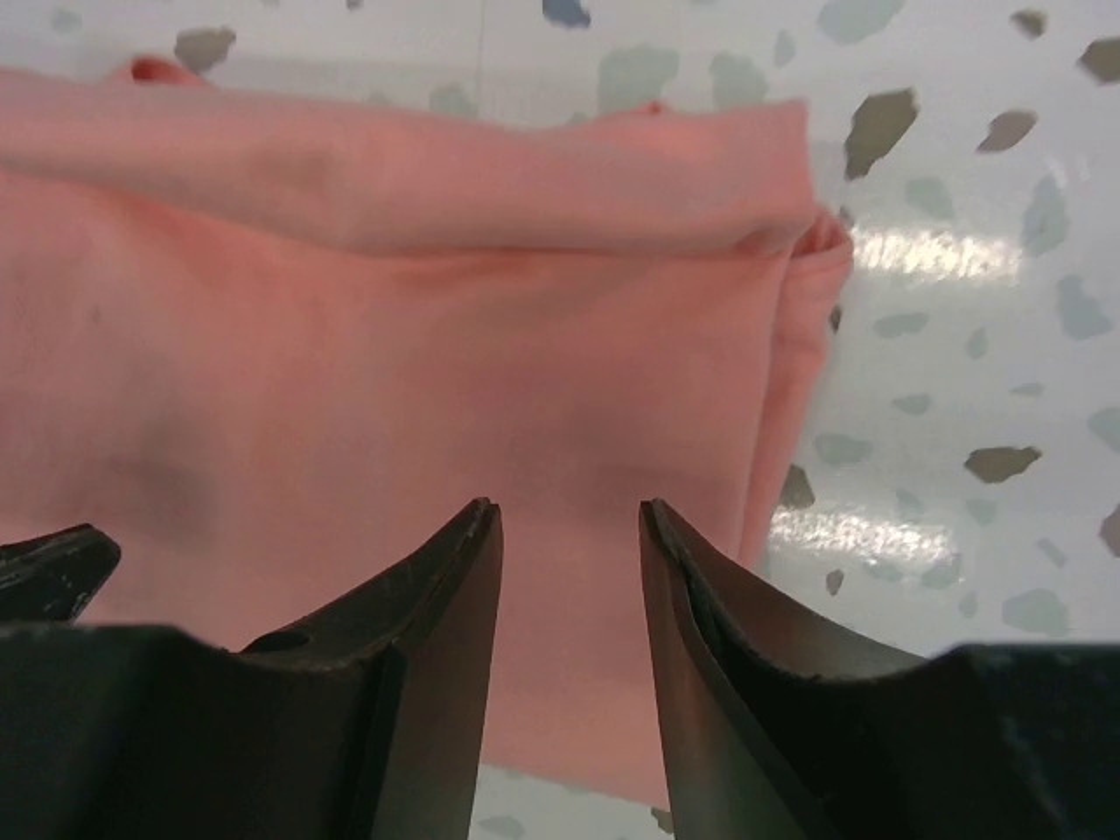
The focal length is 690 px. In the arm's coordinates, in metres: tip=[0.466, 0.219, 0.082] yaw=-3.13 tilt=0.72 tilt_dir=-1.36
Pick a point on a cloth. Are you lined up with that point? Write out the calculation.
Cloth: at (301, 324)
Where the gripper would land if lowered straight down: (592, 472)
Error right in the image: about -0.083 m
Error up in the image: about 0.039 m
Image right, in the arm's axes = (cos(yaw), sin(yaw)) = (cos(-3.13), sin(-3.13)) = (-1.000, -0.012)
Image up, in the arm's axes = (-sin(yaw), cos(yaw)) = (0.012, -1.000)
Move = error right * image right + error up * image up = -0.083 * (-1.000, -0.012) + 0.039 * (0.012, -1.000) = (0.083, -0.038) m
New position = tip + move = (0.466, 0.219) + (0.083, -0.038) = (0.549, 0.181) m
Distance to move = sqrt(0.083^2 + (-0.038)^2) = 0.091 m
Lined up (within 0.02 m)? 0.091 >= 0.02, so no
